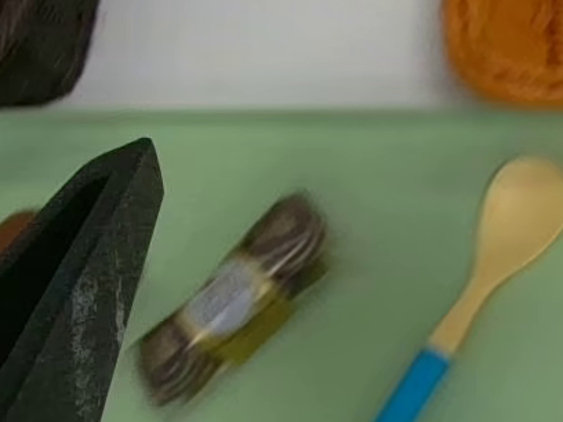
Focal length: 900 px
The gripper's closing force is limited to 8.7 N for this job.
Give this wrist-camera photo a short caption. Gripper above assorted tabletop items
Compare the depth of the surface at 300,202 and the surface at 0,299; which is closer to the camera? The surface at 0,299.
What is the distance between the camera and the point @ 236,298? About 0.423 m.
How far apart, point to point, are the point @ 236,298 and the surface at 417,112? About 0.130 m.
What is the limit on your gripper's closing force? My gripper's closing force is limited to 8.7 N.
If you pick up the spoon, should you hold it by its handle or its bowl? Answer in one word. Handle
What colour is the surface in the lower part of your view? Light green
